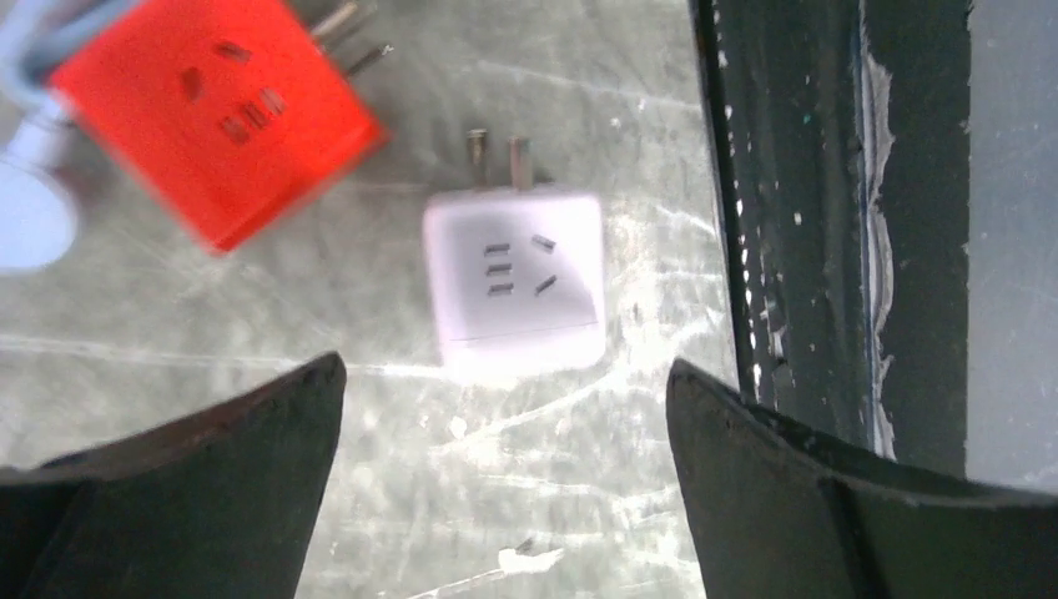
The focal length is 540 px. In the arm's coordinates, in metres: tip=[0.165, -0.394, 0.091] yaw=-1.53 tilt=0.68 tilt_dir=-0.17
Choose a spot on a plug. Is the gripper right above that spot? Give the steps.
Plug: at (512, 237)
Spot straight below the gripper: (495, 338)
Gap right in the image ≈ 0.004 m
Gap up in the image ≈ 0.033 m
Image right, in the arm's axes = (cos(yaw), sin(yaw)) = (cos(-1.53), sin(-1.53)) = (0.041, -0.999)
Image up, in the arm's axes = (-sin(yaw), cos(yaw)) = (0.999, 0.041)
Move = gap right * image right + gap up * image up = 0.004 * (0.041, -0.999) + 0.033 * (0.999, 0.041) = (0.033, -0.003) m
New position = tip + move = (0.165, -0.394) + (0.033, -0.003) = (0.198, -0.397) m
Distance to move = sqrt(0.033^2 + (-0.003)^2) = 0.033 m
Lined up (within 0.02 m)? 0.033 >= 0.02, so no
